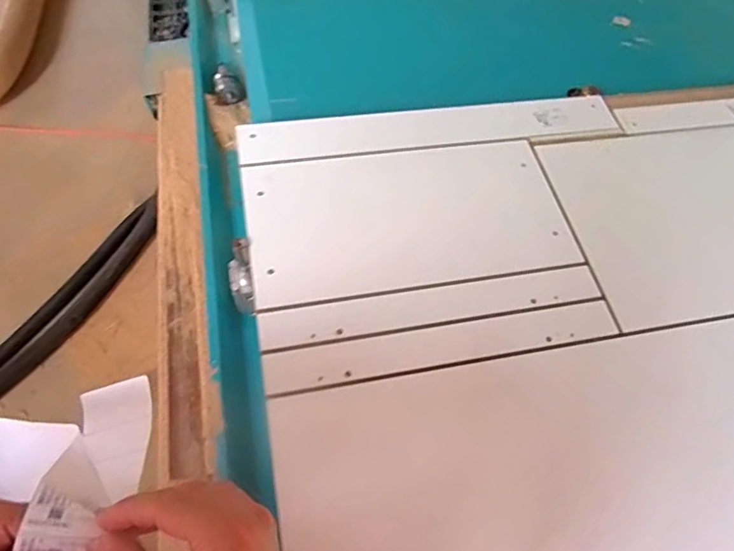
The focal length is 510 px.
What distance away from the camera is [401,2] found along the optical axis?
107.9 cm

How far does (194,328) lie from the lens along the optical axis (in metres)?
1.055

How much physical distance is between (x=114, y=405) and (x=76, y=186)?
1505 mm

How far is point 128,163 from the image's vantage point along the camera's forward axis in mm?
1749

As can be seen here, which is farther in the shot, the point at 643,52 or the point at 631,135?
the point at 643,52

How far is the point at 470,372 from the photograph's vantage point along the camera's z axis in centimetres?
59.0

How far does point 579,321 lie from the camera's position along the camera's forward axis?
64.8 cm

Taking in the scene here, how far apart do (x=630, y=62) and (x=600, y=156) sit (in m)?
0.393

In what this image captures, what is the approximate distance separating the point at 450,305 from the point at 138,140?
1556 mm

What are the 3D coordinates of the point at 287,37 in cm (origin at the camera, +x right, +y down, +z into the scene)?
(-16.7, -49.8, 106.6)

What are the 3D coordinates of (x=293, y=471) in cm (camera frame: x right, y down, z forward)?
(-7.4, 19.6, 51.1)

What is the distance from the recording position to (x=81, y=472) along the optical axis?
326 mm

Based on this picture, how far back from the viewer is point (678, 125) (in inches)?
33.14

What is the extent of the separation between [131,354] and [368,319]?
1.108m

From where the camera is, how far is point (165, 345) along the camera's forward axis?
3.439 feet

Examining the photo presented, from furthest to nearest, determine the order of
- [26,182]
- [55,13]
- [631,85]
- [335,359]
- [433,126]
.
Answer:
1. [55,13]
2. [26,182]
3. [631,85]
4. [433,126]
5. [335,359]

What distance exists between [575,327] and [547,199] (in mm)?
206

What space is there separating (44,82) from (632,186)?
7.269ft

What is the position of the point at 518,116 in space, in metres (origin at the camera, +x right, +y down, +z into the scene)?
(0.246, -0.258, 0.825)

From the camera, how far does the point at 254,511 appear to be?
292mm

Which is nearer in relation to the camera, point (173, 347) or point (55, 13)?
point (173, 347)

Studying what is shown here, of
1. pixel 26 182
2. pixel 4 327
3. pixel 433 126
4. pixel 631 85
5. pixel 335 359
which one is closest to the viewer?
pixel 335 359

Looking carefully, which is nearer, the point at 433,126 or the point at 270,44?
the point at 433,126
